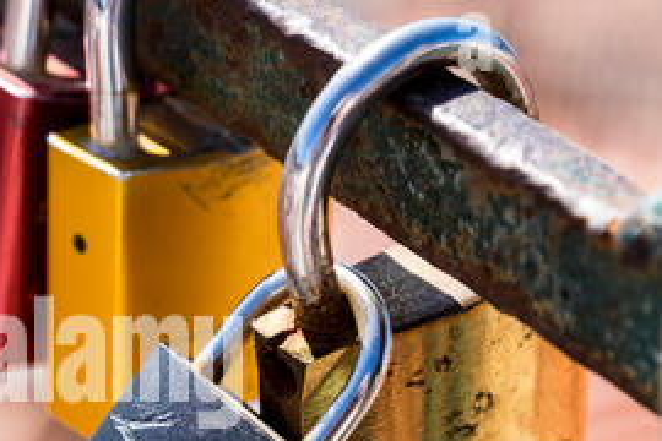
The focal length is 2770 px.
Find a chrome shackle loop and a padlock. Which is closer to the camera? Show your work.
Chrome shackle loop: at (351, 111), depth ≈ 34.5 cm
Padlock: at (442, 368), depth ≈ 39.4 cm
Compare the depths: 34.5 < 39.4
Answer: chrome shackle loop
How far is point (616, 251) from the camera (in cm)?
31.5
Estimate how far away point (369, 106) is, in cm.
34.7
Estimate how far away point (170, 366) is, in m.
0.392
